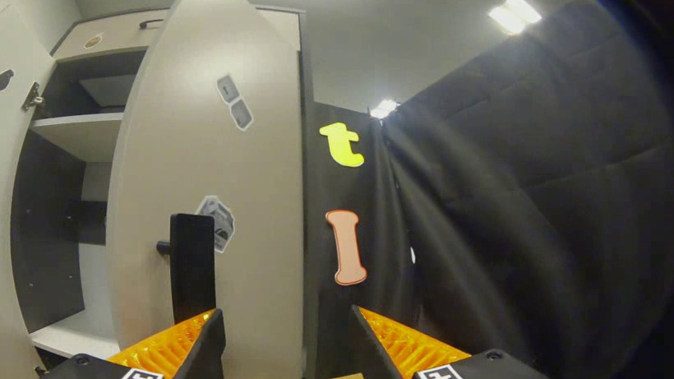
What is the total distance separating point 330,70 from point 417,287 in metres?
1.30

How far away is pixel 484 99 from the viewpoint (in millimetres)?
869

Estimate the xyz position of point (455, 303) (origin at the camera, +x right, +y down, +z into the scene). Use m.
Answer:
(0.488, 0.484, 0.869)

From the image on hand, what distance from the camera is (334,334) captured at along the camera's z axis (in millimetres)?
839

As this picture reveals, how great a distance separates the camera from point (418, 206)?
1.09m

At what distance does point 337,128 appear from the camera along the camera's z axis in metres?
1.19

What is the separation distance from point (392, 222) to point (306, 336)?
2.794 feet

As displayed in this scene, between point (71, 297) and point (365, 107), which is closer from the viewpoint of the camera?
point (71, 297)

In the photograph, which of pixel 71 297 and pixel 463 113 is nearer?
pixel 71 297

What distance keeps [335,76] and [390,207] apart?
33.33 inches

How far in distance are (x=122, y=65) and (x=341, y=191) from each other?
33.72 inches

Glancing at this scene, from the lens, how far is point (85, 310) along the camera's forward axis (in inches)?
13.72

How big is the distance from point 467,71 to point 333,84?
708 mm

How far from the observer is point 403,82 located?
1.43 metres

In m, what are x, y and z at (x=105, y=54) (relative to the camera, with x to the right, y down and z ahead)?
(-0.410, -0.307, 0.286)

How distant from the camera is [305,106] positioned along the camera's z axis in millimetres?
377

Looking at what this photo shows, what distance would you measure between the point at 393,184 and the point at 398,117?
38.5 centimetres

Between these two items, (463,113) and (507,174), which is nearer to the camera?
(507,174)

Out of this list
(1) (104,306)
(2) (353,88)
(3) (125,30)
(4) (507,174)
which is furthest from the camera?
(2) (353,88)

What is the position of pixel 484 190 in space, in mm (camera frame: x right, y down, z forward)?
(545, -3, 859)

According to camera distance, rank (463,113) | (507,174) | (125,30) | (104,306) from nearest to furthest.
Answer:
(125,30), (104,306), (507,174), (463,113)

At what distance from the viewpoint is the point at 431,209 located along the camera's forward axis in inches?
41.69

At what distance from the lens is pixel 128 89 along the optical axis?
41.6 centimetres
